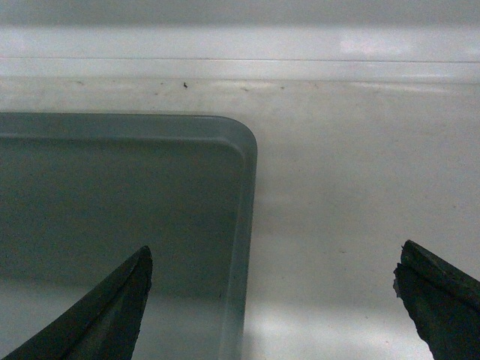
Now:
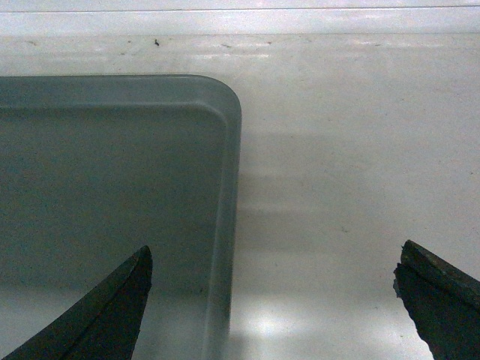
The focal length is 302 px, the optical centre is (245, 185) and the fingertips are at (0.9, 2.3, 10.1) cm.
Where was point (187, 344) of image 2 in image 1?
[206, 341]
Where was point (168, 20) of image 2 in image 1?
[196, 67]
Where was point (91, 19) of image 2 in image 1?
[131, 65]
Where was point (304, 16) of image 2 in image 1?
[312, 66]
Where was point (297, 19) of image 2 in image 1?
[306, 69]
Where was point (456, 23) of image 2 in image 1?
[446, 75]
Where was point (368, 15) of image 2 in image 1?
[369, 67]
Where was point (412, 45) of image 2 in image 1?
[406, 93]
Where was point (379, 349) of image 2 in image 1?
[369, 352]
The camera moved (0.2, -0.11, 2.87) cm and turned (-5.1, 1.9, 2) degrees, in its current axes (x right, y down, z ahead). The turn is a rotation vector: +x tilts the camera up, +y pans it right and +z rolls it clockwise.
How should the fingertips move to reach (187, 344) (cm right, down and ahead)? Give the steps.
Same point in image 1: (206, 341)
Lens distortion: small
Corrected for the turn = (206, 341) rotated by (5.1, -1.9, -2) degrees = (202, 310)
Shift in y = 310 - 344 = -34 px
Pixels from centre = 310 - 185 = 125 px
Depth = (focal length * move down - pixels from centre * move ahead) / shift = (302 * (-0.11) - 125 * 2.87) / (-34) = (-33.22 - 358.75) / (-34) = -391.97 / (-34) = 11.5 cm
Right of the camera = (x - centre x) * depth / focal length = (187 - 245) * 11.5 / 302 = -2.2 cm
Down from the camera = (y - centre y) * depth / focal length = (344 - 185) * 11.5 / 302 = 6.1 cm
Offset = (right, down, depth) - fingertips = (-2.2, 6.1, 11.5) - (0.9, 2.3, 10.1) = (-3.1, 3.8, 1.4) cm
Between the fingers? no
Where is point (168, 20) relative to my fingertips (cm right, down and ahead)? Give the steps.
Same point in image 1: (196, 67)
Lens distortion: small
Corrected for the turn = (196, 67) rotated by (5.1, -1.9, -2) degrees = (179, 36)
Shift in y = 36 - 20 = 16 px
Pixels from centre = 36 - 185 = -149 px
Depth = (focal length * move down - pixels from centre * move ahead) / shift = (302 * (-0.11) - (-149) * 2.87) / 16 = (-33.22 - (-427.63)) / 16 = 394.41 / 16 = 24.7 cm
Right of the camera = (x - centre x) * depth / focal length = (168 - 245) * 24.7 / 302 = -6.3 cm
Down from the camera = (y - centre y) * depth / focal length = (20 - 185) * 24.7 / 302 = -13.5 cm
Offset = (right, down, depth) - fingertips = (-6.3, -13.5, 24.7) - (0.9, 2.3, 10.1) = (-7.2, -15.8, 14.6) cm
Between the fingers? no
